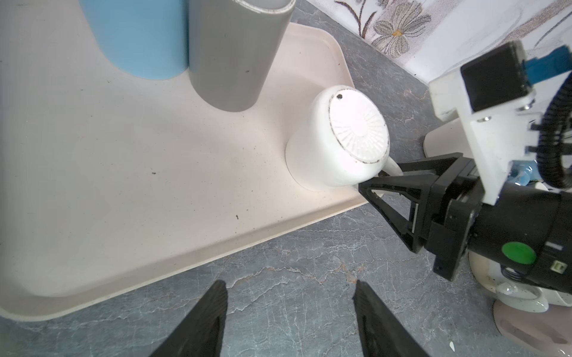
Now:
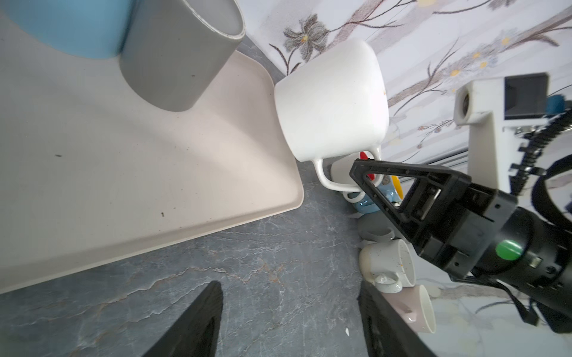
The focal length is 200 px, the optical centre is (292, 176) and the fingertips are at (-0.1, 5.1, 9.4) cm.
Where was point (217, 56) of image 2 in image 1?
[268, 40]
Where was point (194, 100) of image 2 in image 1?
[256, 95]
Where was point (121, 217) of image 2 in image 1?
[203, 223]
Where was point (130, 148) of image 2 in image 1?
[203, 157]
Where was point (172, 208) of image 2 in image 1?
[244, 210]
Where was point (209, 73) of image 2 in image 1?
[263, 63]
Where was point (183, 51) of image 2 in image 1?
[232, 47]
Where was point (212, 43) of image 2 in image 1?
[259, 27]
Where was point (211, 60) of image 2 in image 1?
[262, 47]
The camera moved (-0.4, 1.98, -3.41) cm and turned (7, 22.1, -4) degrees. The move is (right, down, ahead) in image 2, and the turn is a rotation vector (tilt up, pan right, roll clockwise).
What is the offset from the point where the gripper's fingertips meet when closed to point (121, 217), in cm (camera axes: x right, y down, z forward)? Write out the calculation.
Match in image 1: (203, 223)
Lens distortion: small
Without the rotation = (203, 223) rotated by (-7, -22.1, 4) degrees = (71, 258)
Disparity in x = 71 - 121 = -50 px
Pixels from centre = 71 - 292 = -221 px
Depth = (focal length * move right - pixels from centre * move ahead) / disparity = (200 * (-0.4) - (-221) * (-3.41)) / (-50) = (-80 - 753.61) / (-50) = -833.61 / (-50) = 16.7 cm
Right of the camera: about -14.3 cm
Down from the camera: about 3.2 cm
From the fingertips = (right, down, depth) - fingertips = (-14.3, 3.2, 16.7) - (-0.1, 5.1, 9.4) = (-14.2, -1.9, 7.3) cm
Between the fingers? no
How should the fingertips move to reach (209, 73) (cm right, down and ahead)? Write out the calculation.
Match in image 1: (263, 63)
Lens distortion: small
Without the rotation = (263, 63) rotated by (-7, -22.1, 4) degrees = (188, 77)
Disparity in x = 188 - 209 = -21 px
Pixels from centre = 188 - 292 = -104 px
Depth = (focal length * move right - pixels from centre * move ahead) / disparity = (200 * (-0.4) - (-104) * (-3.41)) / (-21) = (-80 - 354.64) / (-21) = -434.64 / (-21) = 20.7 cm
Right of the camera: about -8.6 cm
Down from the camera: about -10.0 cm
From the fingertips = (right, down, depth) - fingertips = (-8.6, -10.0, 20.7) - (-0.1, 5.1, 9.4) = (-8.5, -15.1, 11.3) cm
Between the fingers? no
